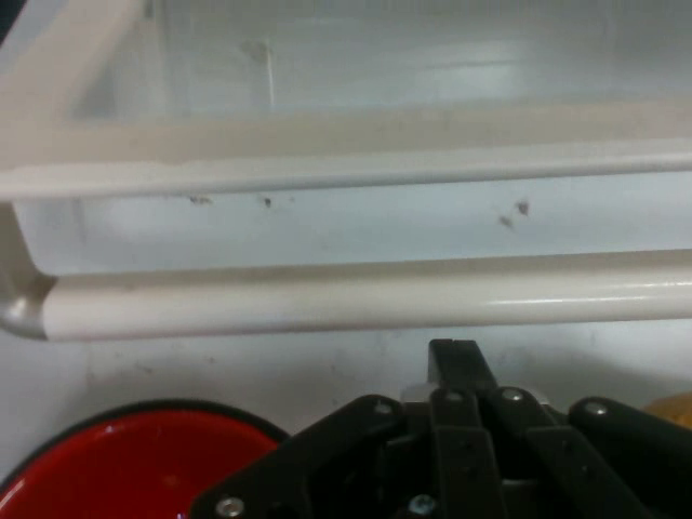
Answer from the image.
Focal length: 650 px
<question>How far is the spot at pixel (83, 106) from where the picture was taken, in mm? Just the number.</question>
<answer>217</answer>
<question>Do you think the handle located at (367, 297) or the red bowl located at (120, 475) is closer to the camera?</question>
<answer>handle</answer>
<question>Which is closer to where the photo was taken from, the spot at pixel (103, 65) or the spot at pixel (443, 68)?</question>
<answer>spot at pixel (103, 65)</answer>
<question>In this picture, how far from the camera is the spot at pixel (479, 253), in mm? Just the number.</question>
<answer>332</answer>
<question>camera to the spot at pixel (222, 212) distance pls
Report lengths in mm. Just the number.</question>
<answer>349</answer>
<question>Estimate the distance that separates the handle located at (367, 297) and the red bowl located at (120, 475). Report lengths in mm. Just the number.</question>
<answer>134</answer>
